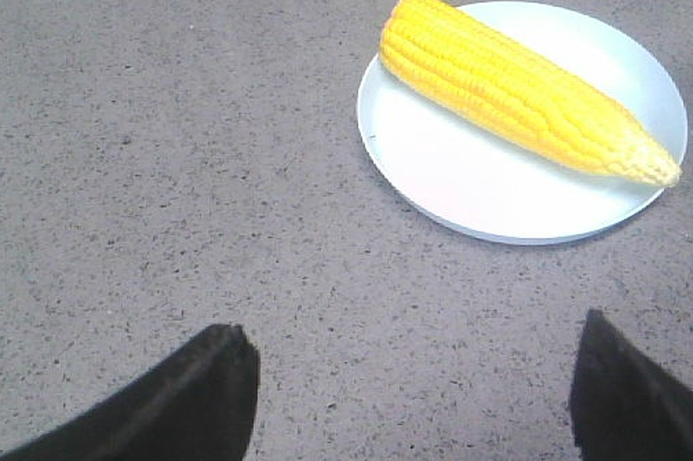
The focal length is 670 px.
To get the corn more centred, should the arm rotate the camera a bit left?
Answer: no
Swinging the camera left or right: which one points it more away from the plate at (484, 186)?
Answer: left
